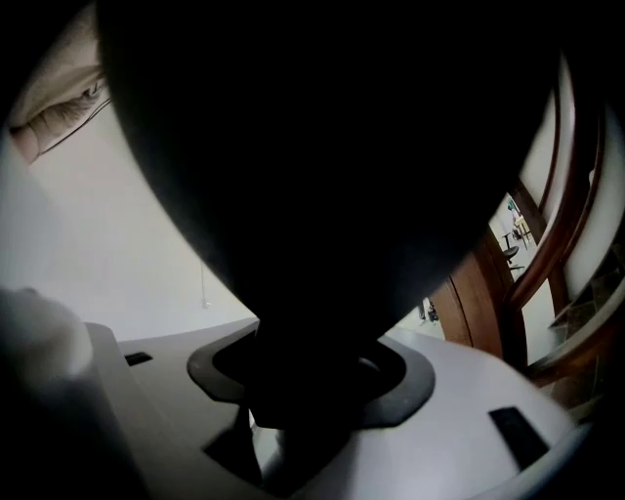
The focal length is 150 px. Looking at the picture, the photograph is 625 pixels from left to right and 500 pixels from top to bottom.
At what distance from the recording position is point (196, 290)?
1084 mm

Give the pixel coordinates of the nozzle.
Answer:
(323, 166)

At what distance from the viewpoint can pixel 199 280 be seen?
3.847 feet

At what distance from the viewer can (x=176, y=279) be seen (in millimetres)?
877

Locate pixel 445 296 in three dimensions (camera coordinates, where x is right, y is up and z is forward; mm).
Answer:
(300, -112, 253)

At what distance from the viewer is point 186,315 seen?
0.846 m

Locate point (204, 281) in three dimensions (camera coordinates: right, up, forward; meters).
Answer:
(-1.057, -0.346, 1.246)

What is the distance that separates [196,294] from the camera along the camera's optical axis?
3.497ft

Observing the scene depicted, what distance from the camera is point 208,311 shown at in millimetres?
1146

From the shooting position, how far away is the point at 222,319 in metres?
1.305

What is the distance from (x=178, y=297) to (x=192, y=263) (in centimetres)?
39.7

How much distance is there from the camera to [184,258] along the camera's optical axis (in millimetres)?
1038
